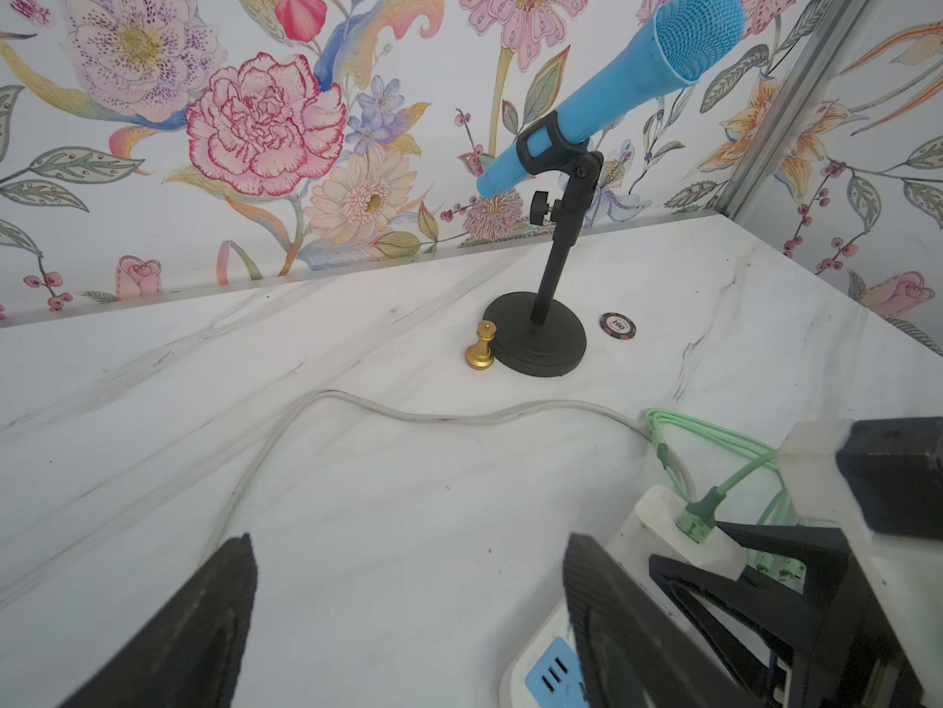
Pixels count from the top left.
Query: What is the Euclidean distance from the gripper fingertips to the power strip @ (540, 683) (centimetres)? Number only.
Result: 20.5
